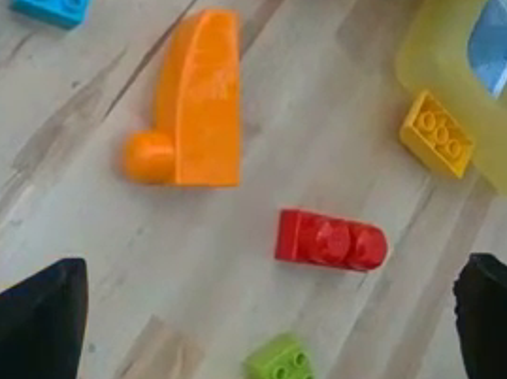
The estimated width of the red block @ <328, 242> is 29 millimeters.
The estimated length of the red block @ <328, 242> is 69 millimeters.
From where the picture was taken, the green block @ <278, 362> is about 356 millimeters away.
The scene depth at the red block @ <328, 242> is 357 millimeters.
The actual distance between the green block @ <278, 362> and the red block @ <328, 242> is close to 76 millimeters.
